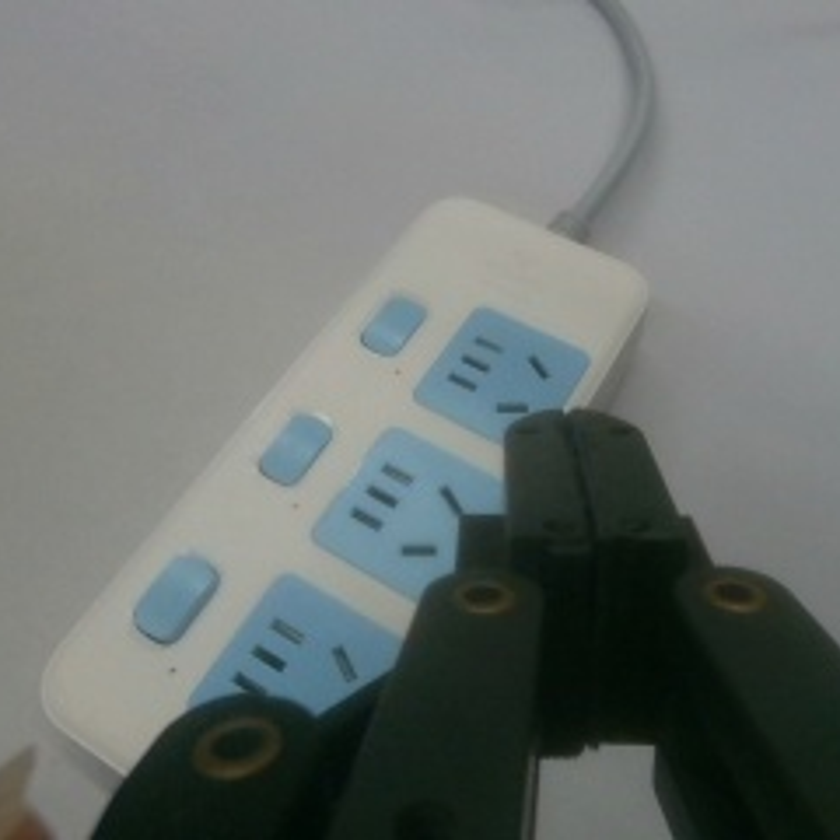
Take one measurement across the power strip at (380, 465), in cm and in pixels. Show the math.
Actual span ≈ 16.2 cm
Edges: (127, 769), (567, 243)
Apparent span = √((567 - 127)² + (769 - 243)²) = 686 px
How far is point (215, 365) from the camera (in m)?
0.227
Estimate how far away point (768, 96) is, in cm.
28.7
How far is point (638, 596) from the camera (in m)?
0.081
